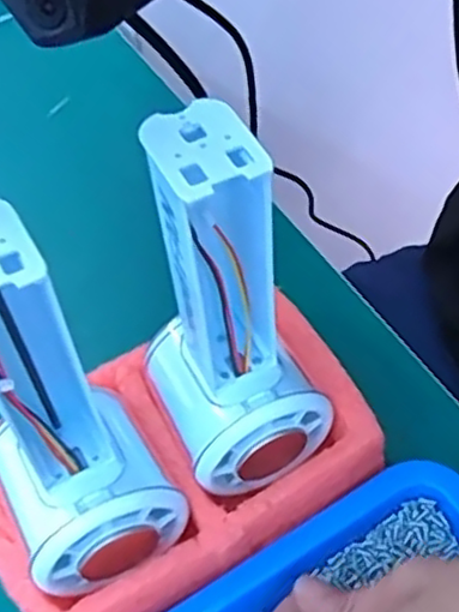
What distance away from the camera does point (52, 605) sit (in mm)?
252

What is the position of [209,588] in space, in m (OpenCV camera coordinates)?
(-0.007, 0.102, 0.263)

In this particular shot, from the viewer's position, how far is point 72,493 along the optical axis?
0.807ft

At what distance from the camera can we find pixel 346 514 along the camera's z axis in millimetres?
272

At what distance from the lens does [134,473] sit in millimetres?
253

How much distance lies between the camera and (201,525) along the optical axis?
0.261 m

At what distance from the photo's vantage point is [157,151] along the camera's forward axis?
19.7cm

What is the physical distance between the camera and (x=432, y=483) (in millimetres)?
275

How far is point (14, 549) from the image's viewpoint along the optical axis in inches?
10.50

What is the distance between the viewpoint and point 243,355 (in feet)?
0.870
